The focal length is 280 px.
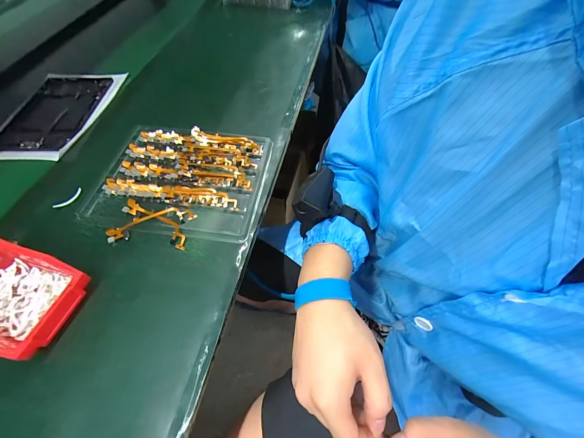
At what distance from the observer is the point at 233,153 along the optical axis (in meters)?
0.50

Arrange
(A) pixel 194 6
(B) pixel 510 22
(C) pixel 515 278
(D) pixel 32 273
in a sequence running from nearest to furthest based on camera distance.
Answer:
1. (B) pixel 510 22
2. (C) pixel 515 278
3. (D) pixel 32 273
4. (A) pixel 194 6

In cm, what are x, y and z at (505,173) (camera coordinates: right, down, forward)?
(14.6, -3.1, 18.9)

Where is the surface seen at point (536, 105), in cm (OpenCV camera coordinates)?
(15.1, -7.0, 17.1)

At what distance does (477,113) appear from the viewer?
194mm

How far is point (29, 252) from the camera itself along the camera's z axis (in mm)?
329

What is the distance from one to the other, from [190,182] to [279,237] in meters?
0.22

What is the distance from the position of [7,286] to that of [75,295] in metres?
0.12

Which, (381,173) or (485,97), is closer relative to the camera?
(485,97)

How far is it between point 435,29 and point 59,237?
543 mm

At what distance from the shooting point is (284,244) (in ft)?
1.88

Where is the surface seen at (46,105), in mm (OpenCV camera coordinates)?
(-564, -262, 634)

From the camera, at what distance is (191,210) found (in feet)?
1.44

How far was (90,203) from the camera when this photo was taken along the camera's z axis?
45.6 centimetres

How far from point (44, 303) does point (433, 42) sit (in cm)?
51.2

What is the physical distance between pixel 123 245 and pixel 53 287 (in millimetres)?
95

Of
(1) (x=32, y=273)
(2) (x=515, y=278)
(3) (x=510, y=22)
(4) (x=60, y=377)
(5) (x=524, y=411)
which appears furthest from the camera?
(1) (x=32, y=273)

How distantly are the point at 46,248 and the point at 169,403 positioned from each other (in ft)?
0.99

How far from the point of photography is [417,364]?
1.220ft

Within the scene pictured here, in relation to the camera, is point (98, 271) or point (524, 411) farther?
point (98, 271)

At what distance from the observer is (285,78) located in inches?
26.68

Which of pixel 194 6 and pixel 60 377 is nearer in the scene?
pixel 60 377

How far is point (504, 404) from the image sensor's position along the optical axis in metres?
0.24
